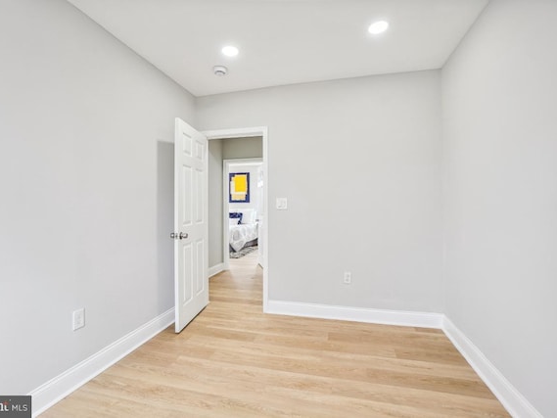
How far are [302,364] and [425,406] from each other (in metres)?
0.81

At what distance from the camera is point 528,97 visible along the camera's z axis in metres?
1.36

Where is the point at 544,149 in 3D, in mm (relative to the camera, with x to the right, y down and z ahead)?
(1315, -296, 1260)

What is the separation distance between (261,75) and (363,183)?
1.54 meters

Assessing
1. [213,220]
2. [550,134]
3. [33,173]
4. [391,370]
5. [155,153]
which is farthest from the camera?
[213,220]

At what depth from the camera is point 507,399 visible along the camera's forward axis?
1.52 meters

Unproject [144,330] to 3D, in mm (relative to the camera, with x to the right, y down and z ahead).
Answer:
(-1217, 1098, 2286)

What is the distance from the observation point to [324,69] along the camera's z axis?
2500 mm

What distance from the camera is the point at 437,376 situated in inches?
71.0

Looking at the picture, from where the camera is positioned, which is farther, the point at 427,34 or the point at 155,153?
the point at 155,153

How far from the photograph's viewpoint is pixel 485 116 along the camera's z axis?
69.4 inches

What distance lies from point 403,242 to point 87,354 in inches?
112

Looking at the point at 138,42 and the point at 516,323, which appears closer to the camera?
the point at 516,323

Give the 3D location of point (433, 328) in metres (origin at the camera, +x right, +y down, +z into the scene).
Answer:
(1.53, 1.18, 2.51)

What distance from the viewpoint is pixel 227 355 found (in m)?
2.06

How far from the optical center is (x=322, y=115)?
276cm

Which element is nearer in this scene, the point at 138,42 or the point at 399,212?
the point at 138,42

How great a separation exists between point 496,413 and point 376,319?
1.19 metres

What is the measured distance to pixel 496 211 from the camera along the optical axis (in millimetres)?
1649

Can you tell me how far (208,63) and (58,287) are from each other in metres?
2.15

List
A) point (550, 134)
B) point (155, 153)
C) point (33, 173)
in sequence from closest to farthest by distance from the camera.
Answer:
point (550, 134) < point (33, 173) < point (155, 153)

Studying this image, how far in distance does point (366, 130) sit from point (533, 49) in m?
1.40

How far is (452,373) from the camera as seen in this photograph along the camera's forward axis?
1840mm
